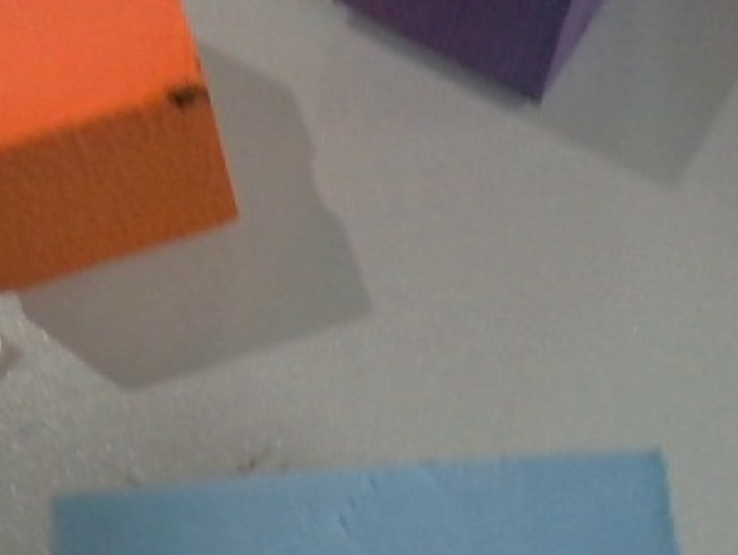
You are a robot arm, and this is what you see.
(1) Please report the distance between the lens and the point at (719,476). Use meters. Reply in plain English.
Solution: It's 0.215 metres away.
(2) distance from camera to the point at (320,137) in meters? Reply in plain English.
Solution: Maybe 0.244 metres.
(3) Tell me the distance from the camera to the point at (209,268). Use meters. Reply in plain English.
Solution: I'd estimate 0.231 metres.
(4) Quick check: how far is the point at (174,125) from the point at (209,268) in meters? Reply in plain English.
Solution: Best guess: 0.053 metres.
